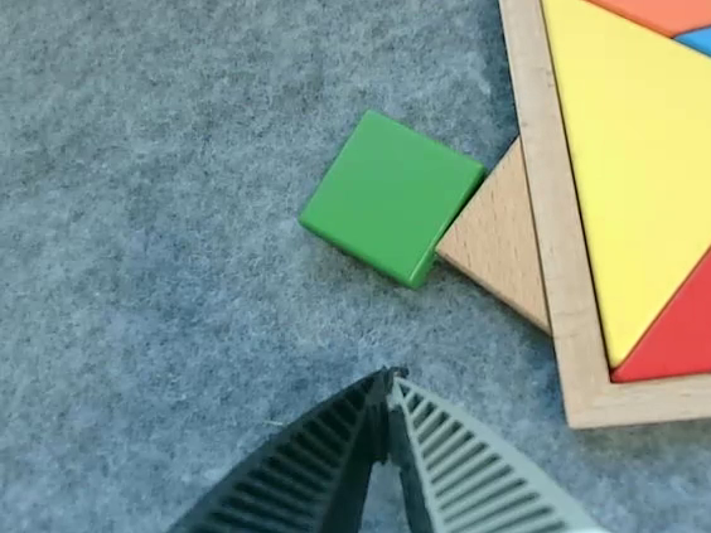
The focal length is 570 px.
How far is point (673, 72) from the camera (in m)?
0.13
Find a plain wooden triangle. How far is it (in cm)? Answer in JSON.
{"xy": [501, 240], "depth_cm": 13.8}
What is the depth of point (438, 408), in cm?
11.2
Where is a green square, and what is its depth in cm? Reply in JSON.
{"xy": [392, 195], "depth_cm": 14.5}
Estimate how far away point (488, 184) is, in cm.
14.1
